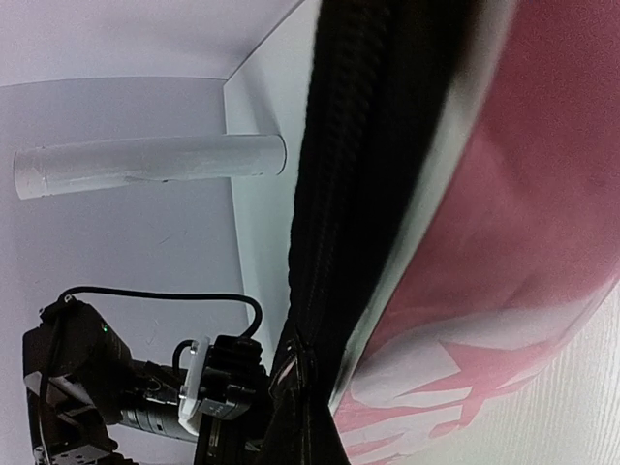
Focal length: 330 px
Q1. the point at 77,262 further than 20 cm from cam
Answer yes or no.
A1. Yes.

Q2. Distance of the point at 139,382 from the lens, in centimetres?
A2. 19.4 cm.

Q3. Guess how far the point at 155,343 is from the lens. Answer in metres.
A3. 0.627 m.

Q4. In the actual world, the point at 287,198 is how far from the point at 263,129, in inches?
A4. 5.4 in.

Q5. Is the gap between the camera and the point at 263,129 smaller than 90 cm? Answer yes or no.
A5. Yes.

